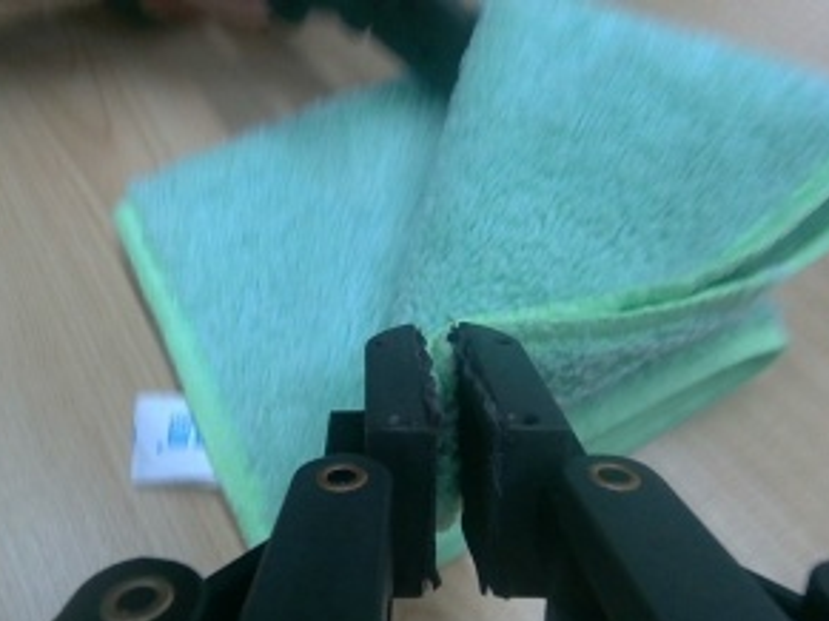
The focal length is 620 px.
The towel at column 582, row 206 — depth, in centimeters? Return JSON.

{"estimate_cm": 13.8}

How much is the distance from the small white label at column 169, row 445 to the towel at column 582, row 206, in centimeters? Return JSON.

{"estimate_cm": 11.1}

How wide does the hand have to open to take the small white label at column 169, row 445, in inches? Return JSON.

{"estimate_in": 0.6}

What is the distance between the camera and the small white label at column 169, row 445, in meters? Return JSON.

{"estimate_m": 0.148}

